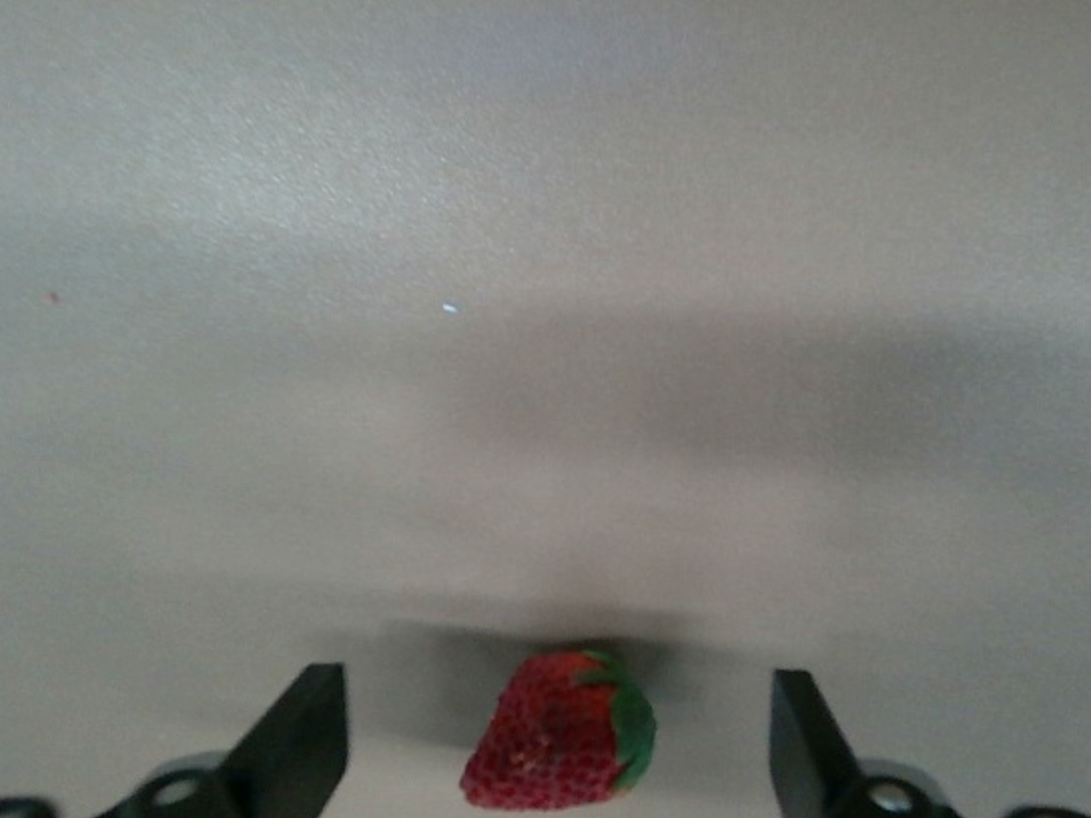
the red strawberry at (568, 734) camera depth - 150 millimetres
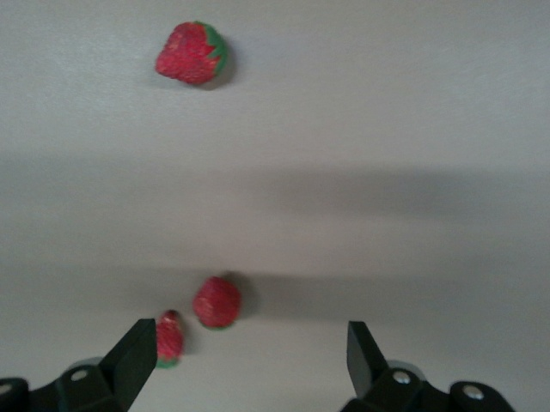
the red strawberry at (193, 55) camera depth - 176 millimetres
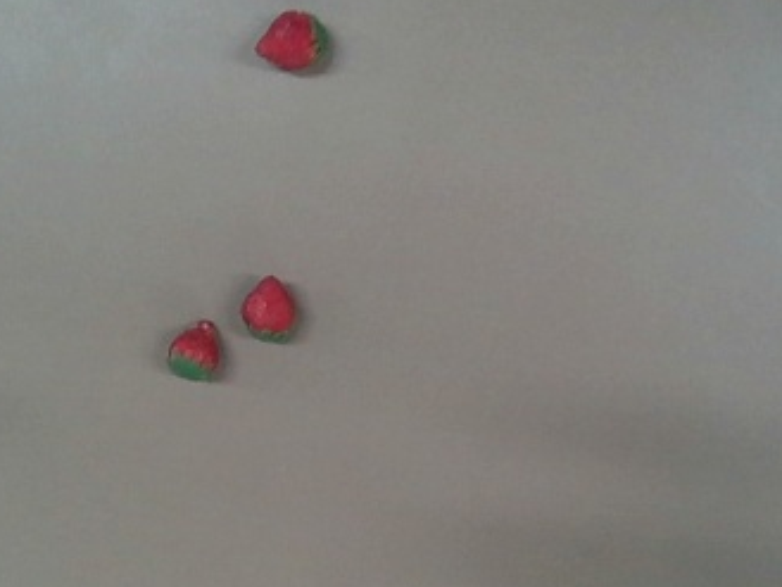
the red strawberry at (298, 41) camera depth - 507 millimetres
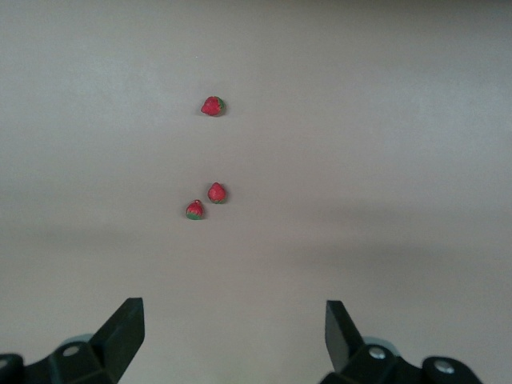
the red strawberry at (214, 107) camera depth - 528 millimetres
